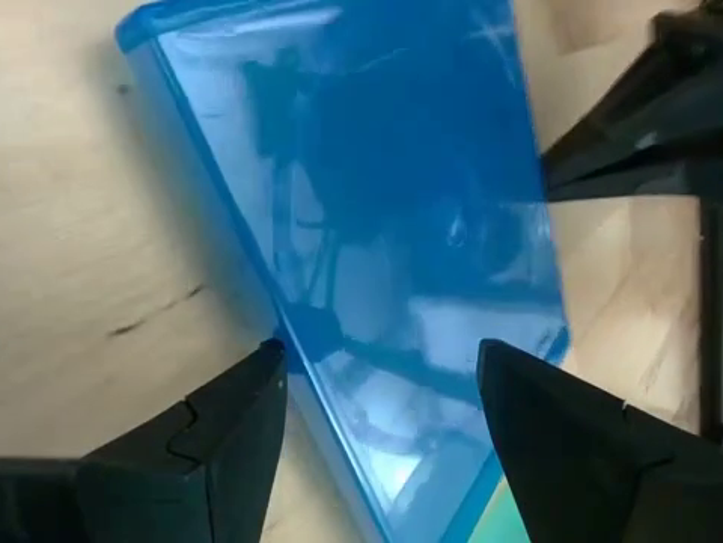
Operator: checking depth order, pixel column 148, row 334 or pixel column 720, row 26 nearer the camera?
Robot: The nearer one is pixel column 148, row 334.
Operator: Pixel column 577, row 70 — depth in millimetres?
Robot: It's about 270 mm away.
Operator: Which is nearer to the camera, would you say: pixel column 179, row 168 or pixel column 11, row 124?
Robot: Pixel column 11, row 124 sits closer.
Operator: How far does pixel column 577, row 70 sit from pixel column 148, row 334 in millimetres?
Robot: About 263 mm, straight-line.
Operator: So is pixel column 128, row 359 further from the camera than 50 mm, would you say?
Robot: yep
